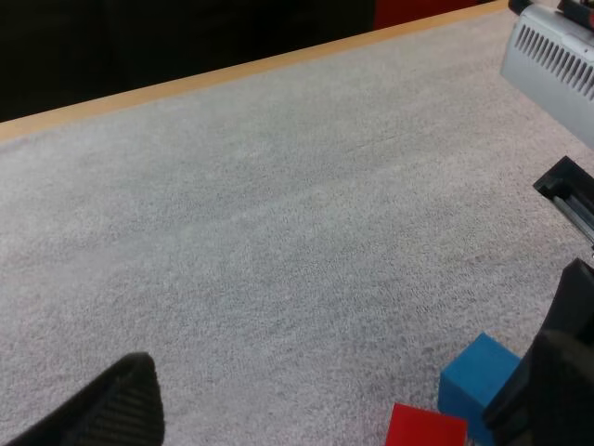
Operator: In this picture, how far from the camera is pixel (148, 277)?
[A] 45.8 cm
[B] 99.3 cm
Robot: A
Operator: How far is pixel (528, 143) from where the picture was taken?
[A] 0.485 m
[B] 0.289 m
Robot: A
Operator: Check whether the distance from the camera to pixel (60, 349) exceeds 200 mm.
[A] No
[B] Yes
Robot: B
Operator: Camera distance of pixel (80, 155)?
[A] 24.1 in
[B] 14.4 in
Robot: A
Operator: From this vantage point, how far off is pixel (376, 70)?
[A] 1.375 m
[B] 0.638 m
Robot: B
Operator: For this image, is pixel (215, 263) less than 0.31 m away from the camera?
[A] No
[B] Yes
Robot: A
